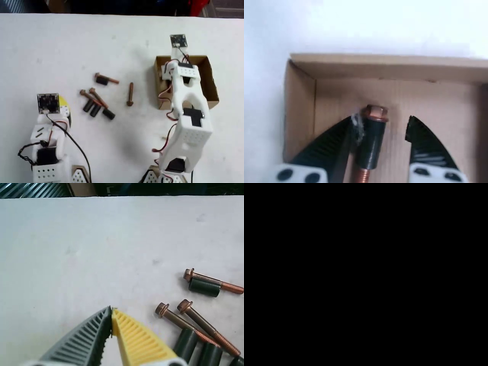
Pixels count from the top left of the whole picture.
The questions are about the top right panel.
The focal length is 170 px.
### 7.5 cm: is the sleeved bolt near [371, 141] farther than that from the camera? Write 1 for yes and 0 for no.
1

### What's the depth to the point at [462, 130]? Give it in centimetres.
14.4

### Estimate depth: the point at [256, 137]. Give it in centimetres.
13.6

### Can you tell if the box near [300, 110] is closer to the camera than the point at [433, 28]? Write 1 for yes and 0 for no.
1

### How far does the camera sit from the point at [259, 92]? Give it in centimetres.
13.8

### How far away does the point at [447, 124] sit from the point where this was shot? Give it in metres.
0.143

